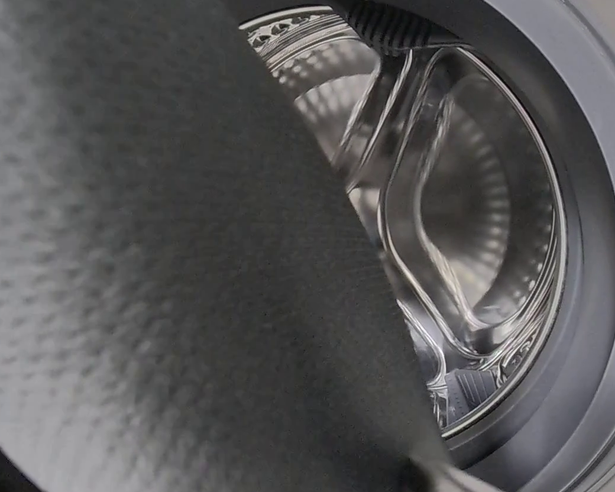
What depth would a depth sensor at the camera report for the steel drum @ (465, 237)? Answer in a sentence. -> The estimated depth of the steel drum @ (465, 237) from the camera is 35.9 centimetres.
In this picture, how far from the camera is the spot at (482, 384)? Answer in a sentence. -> The spot at (482, 384) is at a depth of 32.1 centimetres.
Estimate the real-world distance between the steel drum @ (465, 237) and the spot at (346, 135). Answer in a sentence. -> The steel drum @ (465, 237) and the spot at (346, 135) are 19.0 centimetres apart.
